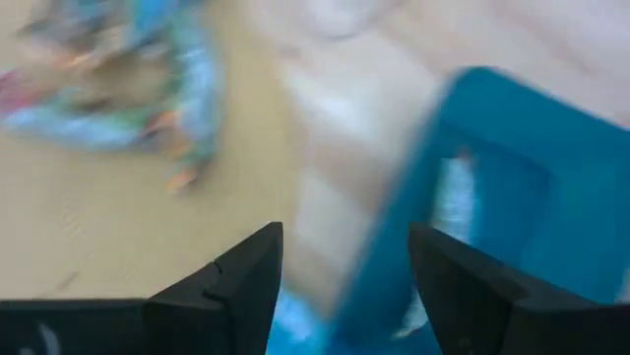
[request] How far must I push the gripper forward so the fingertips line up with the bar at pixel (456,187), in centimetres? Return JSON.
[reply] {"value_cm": 10.7}
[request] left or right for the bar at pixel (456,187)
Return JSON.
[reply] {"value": "right"}
